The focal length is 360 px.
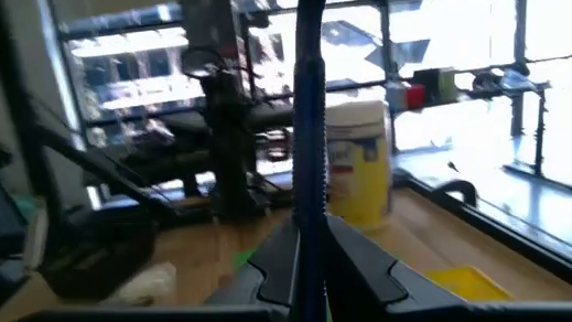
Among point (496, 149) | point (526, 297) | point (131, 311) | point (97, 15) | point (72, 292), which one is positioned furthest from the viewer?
point (496, 149)

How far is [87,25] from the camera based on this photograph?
10.337ft

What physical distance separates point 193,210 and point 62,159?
27.8 centimetres

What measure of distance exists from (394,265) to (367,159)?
51.1 cm

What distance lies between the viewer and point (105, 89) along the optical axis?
10.870ft

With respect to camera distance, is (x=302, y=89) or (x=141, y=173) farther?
(x=141, y=173)

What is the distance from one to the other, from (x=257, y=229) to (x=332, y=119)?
0.25m

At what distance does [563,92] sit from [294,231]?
435.0 centimetres

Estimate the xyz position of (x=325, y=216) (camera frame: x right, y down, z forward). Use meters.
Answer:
(0.011, 0.016, 0.103)

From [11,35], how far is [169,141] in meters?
0.59

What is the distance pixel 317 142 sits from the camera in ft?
0.34

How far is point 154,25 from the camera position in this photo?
3240mm

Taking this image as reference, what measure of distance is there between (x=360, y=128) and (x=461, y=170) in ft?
10.77

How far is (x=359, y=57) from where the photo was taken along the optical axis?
11.994ft

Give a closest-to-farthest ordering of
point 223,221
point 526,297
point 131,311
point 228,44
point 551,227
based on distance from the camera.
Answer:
point 131,311
point 526,297
point 223,221
point 228,44
point 551,227

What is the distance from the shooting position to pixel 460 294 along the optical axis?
1.152 feet

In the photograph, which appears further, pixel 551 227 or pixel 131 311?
pixel 551 227

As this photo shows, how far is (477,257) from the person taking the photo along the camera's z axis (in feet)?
1.59

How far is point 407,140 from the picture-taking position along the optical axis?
11.872 feet

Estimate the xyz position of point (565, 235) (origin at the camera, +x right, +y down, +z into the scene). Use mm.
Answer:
(1624, 433, 2068)

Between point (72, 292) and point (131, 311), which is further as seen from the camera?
point (72, 292)

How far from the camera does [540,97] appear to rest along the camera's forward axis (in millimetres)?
2706

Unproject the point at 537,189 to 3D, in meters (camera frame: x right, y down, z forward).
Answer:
(1.960, 0.221, 2.789)
